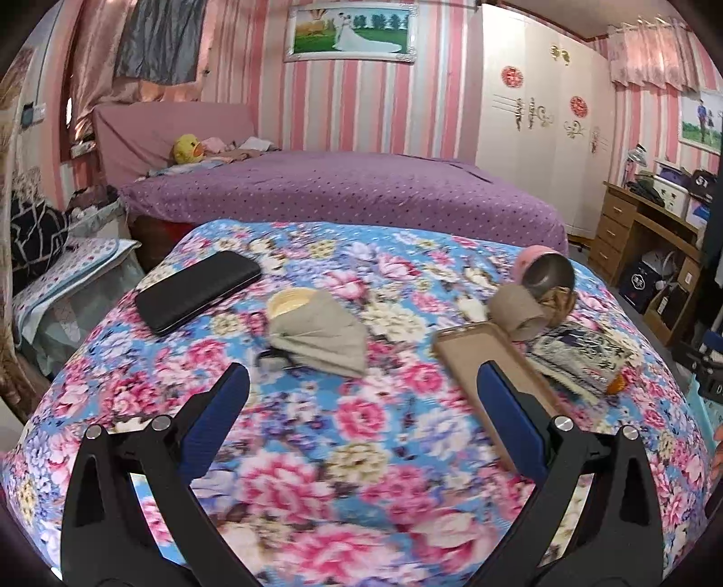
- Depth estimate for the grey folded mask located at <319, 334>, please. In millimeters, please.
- 214 millimeters
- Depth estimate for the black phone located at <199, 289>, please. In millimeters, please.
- 267 millimeters
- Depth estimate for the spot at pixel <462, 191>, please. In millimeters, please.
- 966 millimeters
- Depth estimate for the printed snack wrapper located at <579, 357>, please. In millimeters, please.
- 193 millimeters
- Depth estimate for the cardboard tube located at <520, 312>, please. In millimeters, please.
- 238 millimeters
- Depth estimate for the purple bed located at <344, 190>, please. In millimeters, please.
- 949 millimeters
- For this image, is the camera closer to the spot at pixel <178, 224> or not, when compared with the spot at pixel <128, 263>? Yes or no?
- No
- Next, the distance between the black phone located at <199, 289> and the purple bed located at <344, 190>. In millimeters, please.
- 773 millimeters
